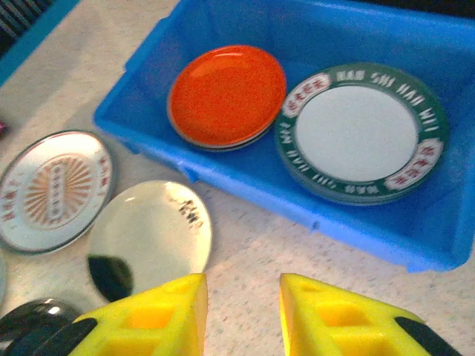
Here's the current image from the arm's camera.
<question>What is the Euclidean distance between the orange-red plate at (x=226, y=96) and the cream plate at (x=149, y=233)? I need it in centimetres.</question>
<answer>About 20.3 cm.</answer>
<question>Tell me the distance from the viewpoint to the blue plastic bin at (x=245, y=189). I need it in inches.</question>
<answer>About 10.0 in.</answer>
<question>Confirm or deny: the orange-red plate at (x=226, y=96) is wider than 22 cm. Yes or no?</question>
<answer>No.</answer>
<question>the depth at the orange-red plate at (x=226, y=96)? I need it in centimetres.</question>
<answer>About 38.6 cm.</answer>
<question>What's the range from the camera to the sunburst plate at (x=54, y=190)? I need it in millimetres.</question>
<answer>About 396 mm.</answer>
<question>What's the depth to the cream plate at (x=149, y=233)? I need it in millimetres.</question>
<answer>About 350 mm.</answer>
